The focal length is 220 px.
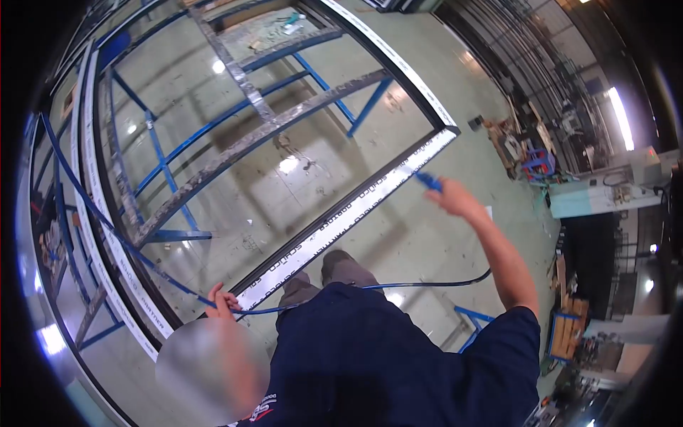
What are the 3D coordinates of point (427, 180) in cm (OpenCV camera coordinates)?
(17.8, -7.7, 49.1)

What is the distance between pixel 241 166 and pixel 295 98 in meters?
0.713

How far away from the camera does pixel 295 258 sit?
1.914 feet

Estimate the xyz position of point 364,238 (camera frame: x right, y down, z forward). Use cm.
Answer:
(8.6, 17.3, 149.8)

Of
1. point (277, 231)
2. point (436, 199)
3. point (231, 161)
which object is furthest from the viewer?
point (277, 231)

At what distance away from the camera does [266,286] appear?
1.802 feet

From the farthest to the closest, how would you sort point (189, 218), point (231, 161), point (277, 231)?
1. point (277, 231)
2. point (189, 218)
3. point (231, 161)

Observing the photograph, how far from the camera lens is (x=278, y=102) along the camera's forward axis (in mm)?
1485

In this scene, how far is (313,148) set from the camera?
1.500m

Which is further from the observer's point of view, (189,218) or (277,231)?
(277,231)

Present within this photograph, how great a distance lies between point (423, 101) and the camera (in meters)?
0.785

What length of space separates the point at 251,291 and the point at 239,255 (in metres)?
0.860

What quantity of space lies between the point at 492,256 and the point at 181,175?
167.0 cm

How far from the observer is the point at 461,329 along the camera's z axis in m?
1.784

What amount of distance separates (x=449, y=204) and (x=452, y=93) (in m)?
2.037

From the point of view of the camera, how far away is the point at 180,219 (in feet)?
3.482

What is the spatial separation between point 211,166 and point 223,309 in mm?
432

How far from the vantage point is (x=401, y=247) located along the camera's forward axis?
1.606 meters

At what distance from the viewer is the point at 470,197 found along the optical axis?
1.351ft

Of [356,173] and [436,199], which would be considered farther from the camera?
[356,173]

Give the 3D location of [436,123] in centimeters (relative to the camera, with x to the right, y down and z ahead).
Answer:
(35.1, -37.6, 81.4)

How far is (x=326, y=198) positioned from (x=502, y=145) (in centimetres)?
202.8

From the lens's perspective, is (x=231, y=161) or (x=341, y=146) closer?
(x=231, y=161)
